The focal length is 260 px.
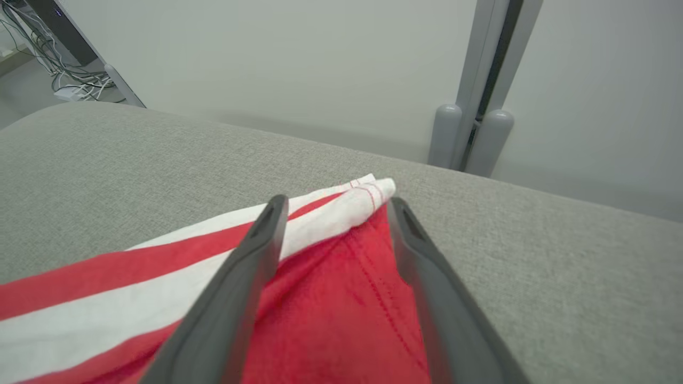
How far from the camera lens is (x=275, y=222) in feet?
0.297

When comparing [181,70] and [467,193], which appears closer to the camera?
[467,193]

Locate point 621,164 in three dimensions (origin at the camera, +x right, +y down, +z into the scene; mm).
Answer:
(399, -32, 355)

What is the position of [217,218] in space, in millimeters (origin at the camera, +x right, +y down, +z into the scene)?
(-81, 21, 172)

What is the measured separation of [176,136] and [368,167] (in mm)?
197

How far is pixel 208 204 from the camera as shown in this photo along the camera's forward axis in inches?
7.28

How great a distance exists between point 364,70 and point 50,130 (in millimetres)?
434

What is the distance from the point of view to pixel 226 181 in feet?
0.657

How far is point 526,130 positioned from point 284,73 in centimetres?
43.3

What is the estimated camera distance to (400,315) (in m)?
0.119

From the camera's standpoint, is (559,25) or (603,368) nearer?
(603,368)

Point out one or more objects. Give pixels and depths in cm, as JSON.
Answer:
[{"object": "grey post", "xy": [476, 64], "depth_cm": 35.1}]

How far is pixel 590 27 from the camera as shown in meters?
0.268

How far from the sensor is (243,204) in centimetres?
18.1

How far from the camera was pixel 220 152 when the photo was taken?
230 mm

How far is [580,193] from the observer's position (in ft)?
1.371

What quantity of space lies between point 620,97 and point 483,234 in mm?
328

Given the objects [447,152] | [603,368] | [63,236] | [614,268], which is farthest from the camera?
[447,152]
